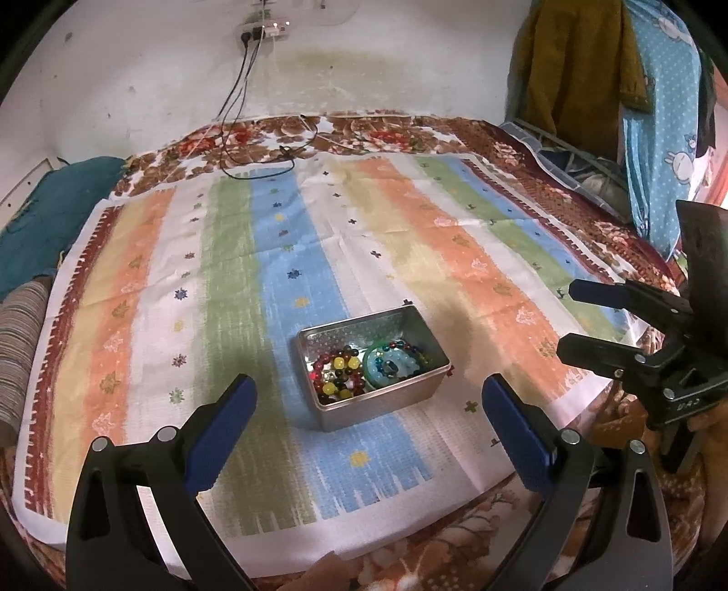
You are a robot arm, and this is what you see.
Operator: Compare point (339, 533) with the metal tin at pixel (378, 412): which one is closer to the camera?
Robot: point (339, 533)
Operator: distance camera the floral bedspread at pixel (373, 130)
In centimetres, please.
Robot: 87.9
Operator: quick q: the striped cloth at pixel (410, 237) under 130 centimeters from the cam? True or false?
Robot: true
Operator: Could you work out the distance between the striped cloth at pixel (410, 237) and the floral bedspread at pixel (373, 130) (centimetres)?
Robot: 61.6
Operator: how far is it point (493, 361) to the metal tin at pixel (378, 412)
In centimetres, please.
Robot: 17.7
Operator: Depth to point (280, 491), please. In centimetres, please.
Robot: 21.4
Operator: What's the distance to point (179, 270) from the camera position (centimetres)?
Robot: 40.5
